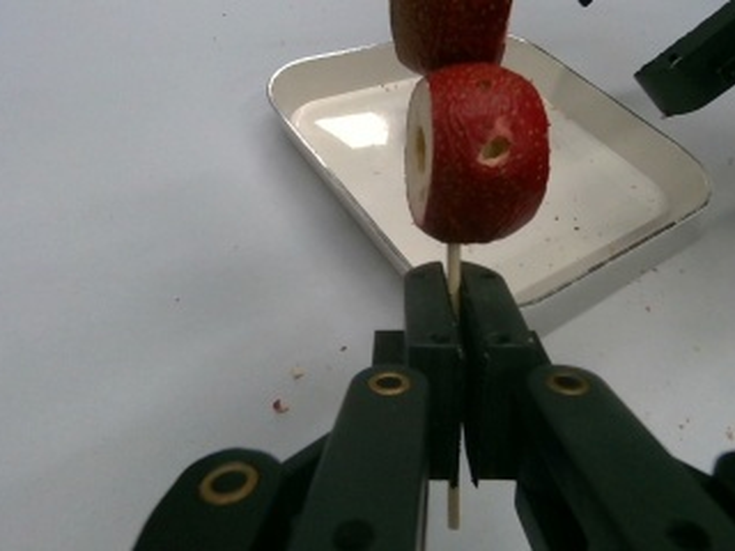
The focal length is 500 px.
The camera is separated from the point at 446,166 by 0.071 m.
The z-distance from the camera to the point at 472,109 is 0.068 m.
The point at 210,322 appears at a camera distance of 0.155 m.
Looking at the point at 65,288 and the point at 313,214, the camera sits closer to the point at 65,288.
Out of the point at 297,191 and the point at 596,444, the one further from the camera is the point at 297,191.
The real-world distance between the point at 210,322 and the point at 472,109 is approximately 0.113 m.
